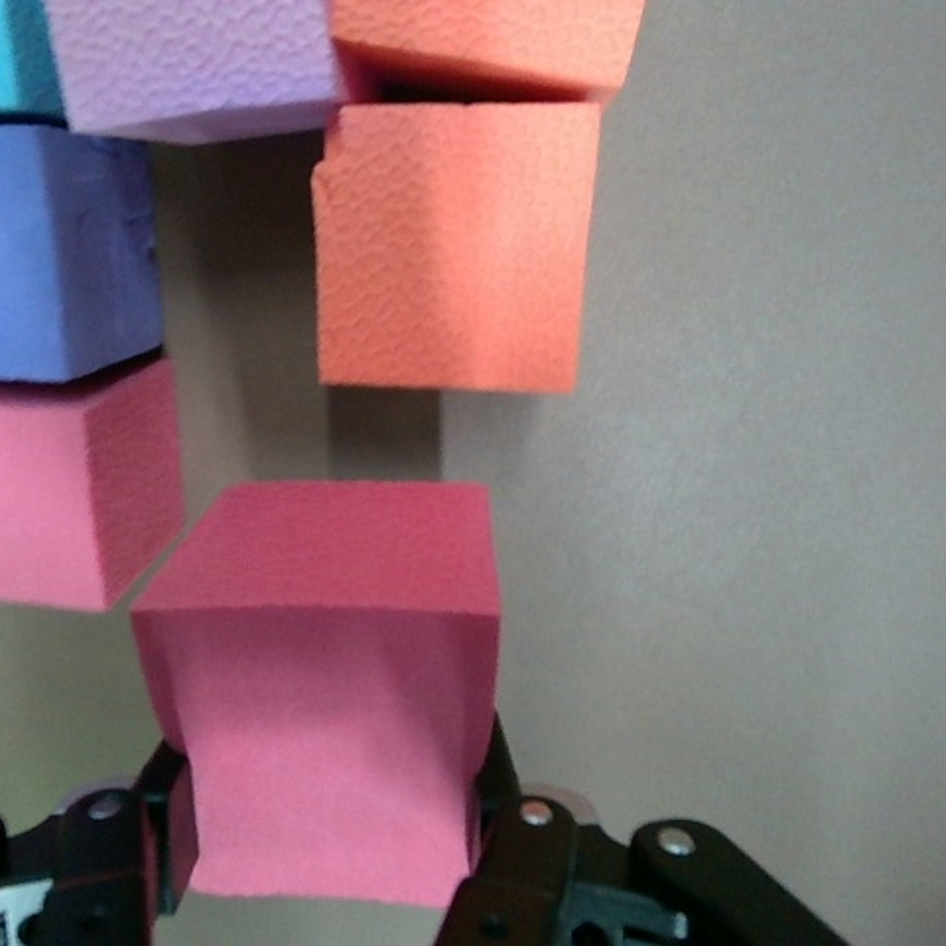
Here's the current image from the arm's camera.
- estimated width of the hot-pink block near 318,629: 6 centimeters.
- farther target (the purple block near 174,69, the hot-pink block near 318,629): The purple block.
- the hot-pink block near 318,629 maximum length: 8 centimeters.
